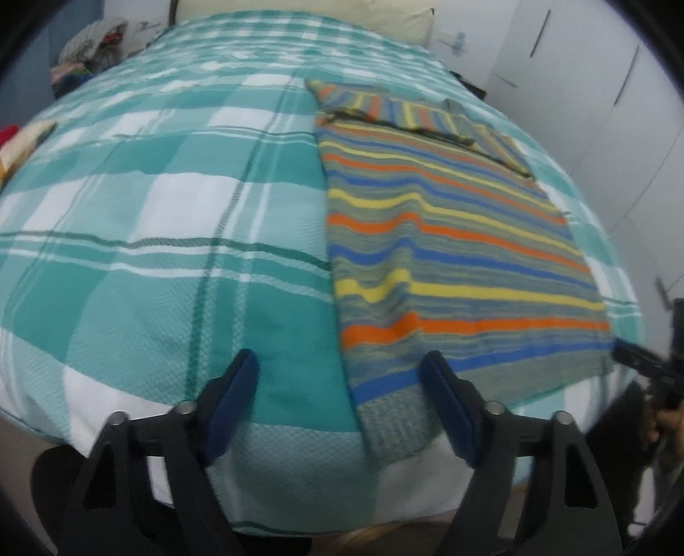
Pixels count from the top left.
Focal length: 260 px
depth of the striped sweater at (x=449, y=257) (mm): 174
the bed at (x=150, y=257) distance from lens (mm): 130
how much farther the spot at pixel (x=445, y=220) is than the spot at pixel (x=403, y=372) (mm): 75
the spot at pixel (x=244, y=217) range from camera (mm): 161
